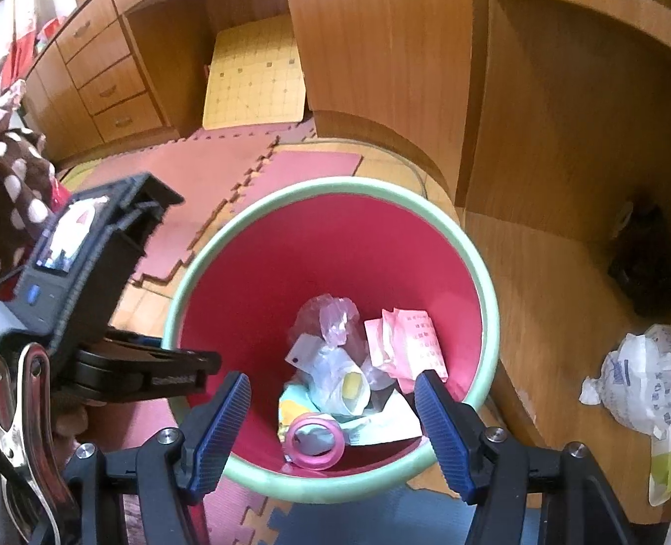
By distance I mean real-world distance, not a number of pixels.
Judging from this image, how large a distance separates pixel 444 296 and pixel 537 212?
23.8 centimetres

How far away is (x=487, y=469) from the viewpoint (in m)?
0.062

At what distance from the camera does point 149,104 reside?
0.864m

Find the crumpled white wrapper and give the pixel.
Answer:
[640, 384]

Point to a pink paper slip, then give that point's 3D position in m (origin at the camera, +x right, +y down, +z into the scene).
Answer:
[413,345], at (0.074, 0.068, 0.274)

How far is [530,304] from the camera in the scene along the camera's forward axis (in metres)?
0.314

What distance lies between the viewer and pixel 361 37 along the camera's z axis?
1.609 feet

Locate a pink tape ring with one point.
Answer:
(314,439)

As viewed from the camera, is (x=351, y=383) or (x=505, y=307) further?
(x=505, y=307)

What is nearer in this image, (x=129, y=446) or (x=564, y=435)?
(x=564, y=435)

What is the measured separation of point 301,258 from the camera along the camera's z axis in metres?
0.319

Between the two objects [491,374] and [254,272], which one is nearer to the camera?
[491,374]

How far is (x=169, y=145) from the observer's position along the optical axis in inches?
40.07

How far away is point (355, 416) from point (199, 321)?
160 millimetres

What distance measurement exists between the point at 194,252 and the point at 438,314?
541mm

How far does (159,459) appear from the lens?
6.0cm

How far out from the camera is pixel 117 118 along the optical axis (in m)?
0.949

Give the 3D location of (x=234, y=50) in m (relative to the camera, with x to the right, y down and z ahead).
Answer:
(-0.388, -0.881, 0.907)

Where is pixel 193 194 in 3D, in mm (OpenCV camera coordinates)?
(-387, -218, 751)

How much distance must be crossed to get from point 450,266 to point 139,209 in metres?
0.220
